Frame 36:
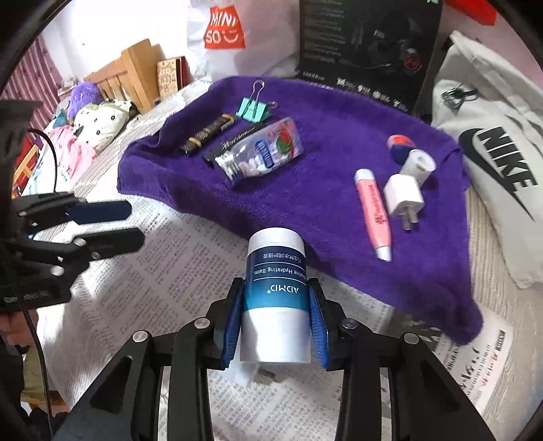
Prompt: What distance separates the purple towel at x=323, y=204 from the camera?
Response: The camera is separated from the purple towel at x=323, y=204 by 174 millimetres.

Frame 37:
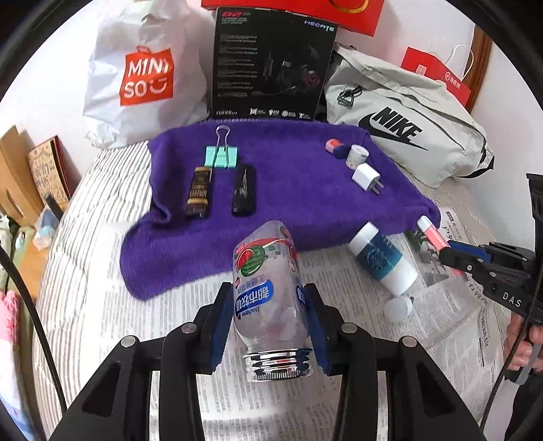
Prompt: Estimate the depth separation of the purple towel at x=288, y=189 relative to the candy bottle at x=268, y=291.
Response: The purple towel at x=288, y=189 is more remote from the camera than the candy bottle at x=268, y=291 by 151 millimetres.

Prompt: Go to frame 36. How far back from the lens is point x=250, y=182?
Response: Point x=250, y=182 is at a depth of 189 millimetres.

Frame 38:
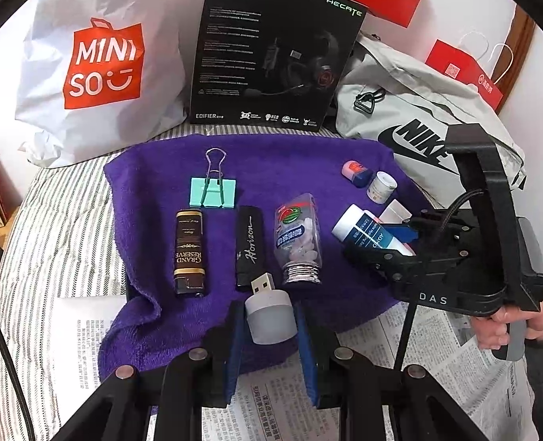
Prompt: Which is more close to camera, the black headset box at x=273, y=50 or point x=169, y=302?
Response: Of point x=169, y=302 and the black headset box at x=273, y=50, the one nearer the lens is point x=169, y=302.

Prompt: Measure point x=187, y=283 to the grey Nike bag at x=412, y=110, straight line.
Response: Measured in 3D, the distance from point x=187, y=283 to the grey Nike bag at x=412, y=110 is 391 millimetres.

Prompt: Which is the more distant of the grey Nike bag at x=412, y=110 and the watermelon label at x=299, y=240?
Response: Measured from the camera, the farther of the grey Nike bag at x=412, y=110 and the watermelon label at x=299, y=240 is the grey Nike bag.

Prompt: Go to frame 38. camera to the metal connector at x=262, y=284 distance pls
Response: The metal connector at x=262, y=284 has a depth from the camera of 133 millimetres.

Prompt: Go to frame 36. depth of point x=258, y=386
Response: The estimated depth of point x=258, y=386 from the camera is 114 millimetres.

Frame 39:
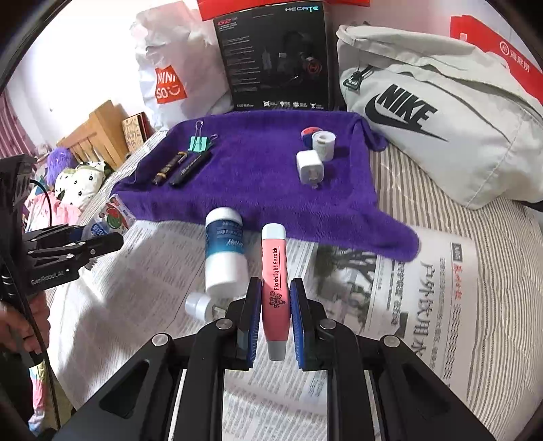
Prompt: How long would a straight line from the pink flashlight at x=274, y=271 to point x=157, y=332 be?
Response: The real-world distance between the pink flashlight at x=274, y=271 and point x=157, y=332 is approximately 133 millimetres.

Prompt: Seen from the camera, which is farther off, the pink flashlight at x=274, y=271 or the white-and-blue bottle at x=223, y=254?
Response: Of the pink flashlight at x=274, y=271 and the white-and-blue bottle at x=223, y=254, the camera is farther from the white-and-blue bottle.

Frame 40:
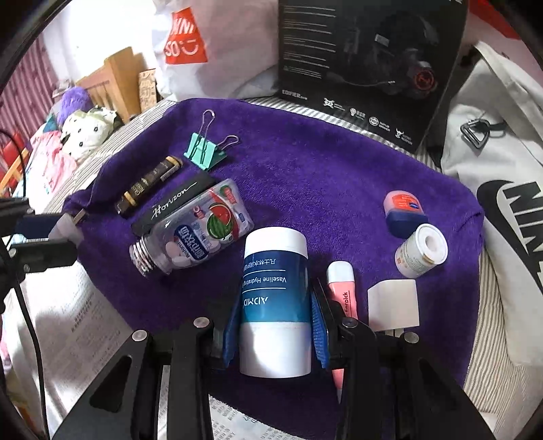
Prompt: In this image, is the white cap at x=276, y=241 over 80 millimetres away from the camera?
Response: yes

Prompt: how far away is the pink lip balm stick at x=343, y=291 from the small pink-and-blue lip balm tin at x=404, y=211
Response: The 3D distance between the small pink-and-blue lip balm tin at x=404, y=211 and the pink lip balm stick at x=343, y=291 comes to 78 millimetres.

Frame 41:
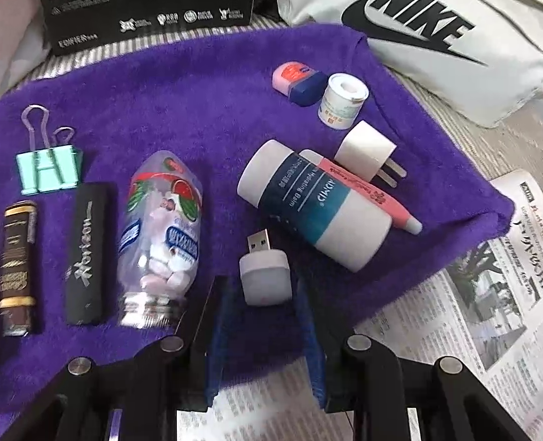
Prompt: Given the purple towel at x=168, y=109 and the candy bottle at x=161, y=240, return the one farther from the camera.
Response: Given the purple towel at x=168, y=109 and the candy bottle at x=161, y=240, the farther one from the lens is the purple towel.

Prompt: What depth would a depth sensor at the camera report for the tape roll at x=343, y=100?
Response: The distance between the lens and the tape roll at x=343, y=100 is 191 millimetres.

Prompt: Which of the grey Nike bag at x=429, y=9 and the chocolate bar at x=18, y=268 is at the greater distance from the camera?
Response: Of the grey Nike bag at x=429, y=9 and the chocolate bar at x=18, y=268, the one with the larger depth is the grey Nike bag.

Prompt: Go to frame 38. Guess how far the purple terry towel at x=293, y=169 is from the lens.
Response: Looking through the camera, the purple terry towel at x=293, y=169 is about 289 millimetres away.

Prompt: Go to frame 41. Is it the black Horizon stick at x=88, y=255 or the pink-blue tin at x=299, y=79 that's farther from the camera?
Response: Looking at the black Horizon stick at x=88, y=255 and the pink-blue tin at x=299, y=79, the one further back is the pink-blue tin.

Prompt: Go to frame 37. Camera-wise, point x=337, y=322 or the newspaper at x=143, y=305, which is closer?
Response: Comparing how far point x=337, y=322 and the newspaper at x=143, y=305 are from the camera, the nearer is point x=337, y=322.

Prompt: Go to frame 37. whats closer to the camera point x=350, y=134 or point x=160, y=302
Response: Depth-wise, of point x=350, y=134 and point x=160, y=302, the nearer is point x=160, y=302.

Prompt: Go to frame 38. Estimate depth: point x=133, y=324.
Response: Point x=133, y=324 sits 110 millimetres from the camera.

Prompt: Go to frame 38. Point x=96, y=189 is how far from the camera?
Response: The camera sees point x=96, y=189 at a depth of 216 millimetres.

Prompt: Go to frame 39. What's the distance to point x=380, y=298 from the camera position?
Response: The z-distance from the camera to point x=380, y=298 is 152 millimetres.

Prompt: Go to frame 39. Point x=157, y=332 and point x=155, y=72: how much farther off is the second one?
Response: The distance from the camera to point x=155, y=72 minus the distance to point x=157, y=332 comes out to 141 millimetres.

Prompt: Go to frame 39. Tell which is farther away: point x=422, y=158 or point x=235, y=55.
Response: Of point x=422, y=158 and point x=235, y=55, the one with the larger depth is point x=235, y=55.

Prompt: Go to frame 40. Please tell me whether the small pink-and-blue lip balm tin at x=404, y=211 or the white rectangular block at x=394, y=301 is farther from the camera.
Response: Depth comparison of the small pink-and-blue lip balm tin at x=404, y=211 and the white rectangular block at x=394, y=301: the farther is the small pink-and-blue lip balm tin.

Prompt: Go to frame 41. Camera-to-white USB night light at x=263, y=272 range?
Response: The white USB night light at x=263, y=272 appears at a camera distance of 133 millimetres.

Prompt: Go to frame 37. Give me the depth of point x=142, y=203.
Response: The camera sees point x=142, y=203 at a depth of 217 millimetres.

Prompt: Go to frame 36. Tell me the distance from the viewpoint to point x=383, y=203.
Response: Seen from the camera, point x=383, y=203 lies at a depth of 171 millimetres.

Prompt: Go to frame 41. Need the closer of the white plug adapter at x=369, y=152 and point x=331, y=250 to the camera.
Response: In the comparison between the white plug adapter at x=369, y=152 and point x=331, y=250, the closer to the camera is point x=331, y=250.

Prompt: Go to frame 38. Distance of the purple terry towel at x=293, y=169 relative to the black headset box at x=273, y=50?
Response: The 3D distance between the black headset box at x=273, y=50 and the purple terry towel at x=293, y=169 comes to 167 millimetres.

